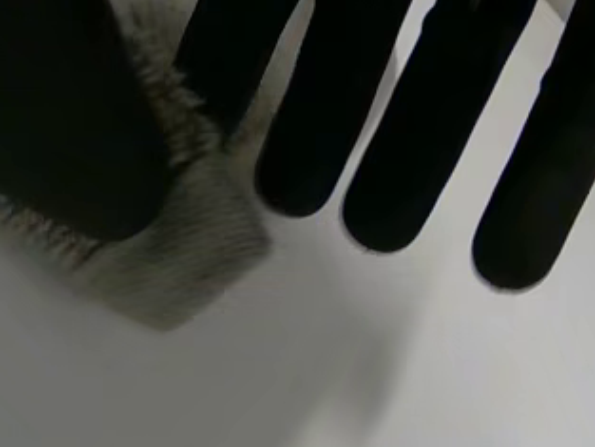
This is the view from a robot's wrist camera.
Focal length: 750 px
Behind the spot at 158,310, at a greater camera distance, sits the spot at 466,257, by 0.099 meters.
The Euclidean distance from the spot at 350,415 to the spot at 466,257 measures 0.092 meters.
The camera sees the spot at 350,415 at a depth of 0.164 meters.
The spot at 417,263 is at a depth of 0.219 meters.
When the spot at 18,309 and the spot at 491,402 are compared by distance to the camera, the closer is the spot at 18,309.
